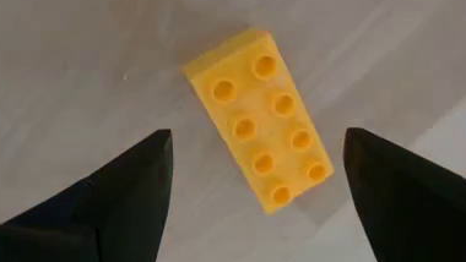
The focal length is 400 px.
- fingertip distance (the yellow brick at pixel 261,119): 28 mm
